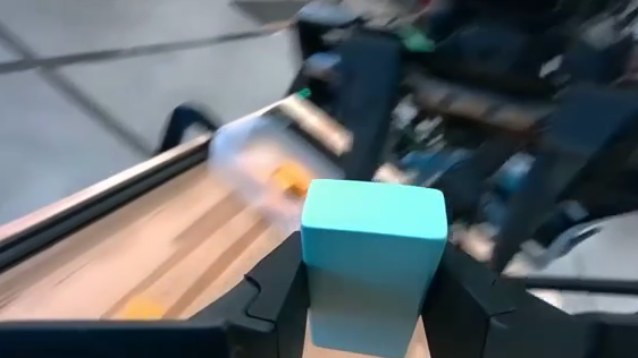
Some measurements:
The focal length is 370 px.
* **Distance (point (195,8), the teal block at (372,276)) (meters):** 3.610
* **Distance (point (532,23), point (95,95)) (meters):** 2.097
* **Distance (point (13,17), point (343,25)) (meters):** 2.530
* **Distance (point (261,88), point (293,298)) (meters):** 2.773
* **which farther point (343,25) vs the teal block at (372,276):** point (343,25)
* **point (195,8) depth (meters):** 3.193
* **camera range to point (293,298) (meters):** 0.074
